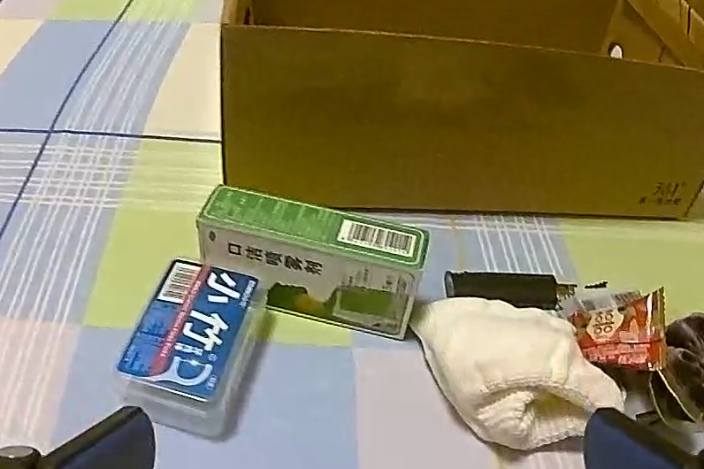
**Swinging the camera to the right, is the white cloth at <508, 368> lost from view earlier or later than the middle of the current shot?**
Later.

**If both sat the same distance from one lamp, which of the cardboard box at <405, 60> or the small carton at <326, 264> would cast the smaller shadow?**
The small carton.

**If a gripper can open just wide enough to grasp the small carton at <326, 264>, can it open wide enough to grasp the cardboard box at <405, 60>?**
No.

